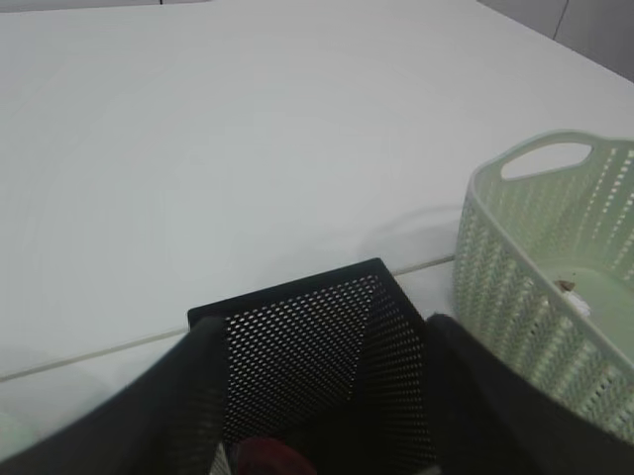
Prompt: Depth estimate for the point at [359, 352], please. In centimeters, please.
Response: 21.2 centimeters

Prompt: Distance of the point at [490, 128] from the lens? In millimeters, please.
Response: 488 millimeters

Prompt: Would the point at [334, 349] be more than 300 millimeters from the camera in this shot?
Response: No

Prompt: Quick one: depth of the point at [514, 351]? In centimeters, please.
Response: 23.1 centimeters

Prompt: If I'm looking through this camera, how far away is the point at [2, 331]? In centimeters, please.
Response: 26.7 centimeters

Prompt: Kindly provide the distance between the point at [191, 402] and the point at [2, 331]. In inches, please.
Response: 9.2 inches

